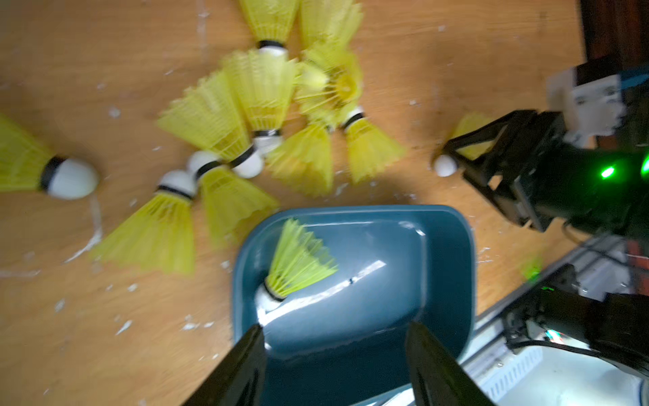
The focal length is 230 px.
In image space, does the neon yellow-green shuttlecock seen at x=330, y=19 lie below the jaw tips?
no

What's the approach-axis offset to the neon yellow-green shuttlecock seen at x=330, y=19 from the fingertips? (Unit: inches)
~8.0 inches

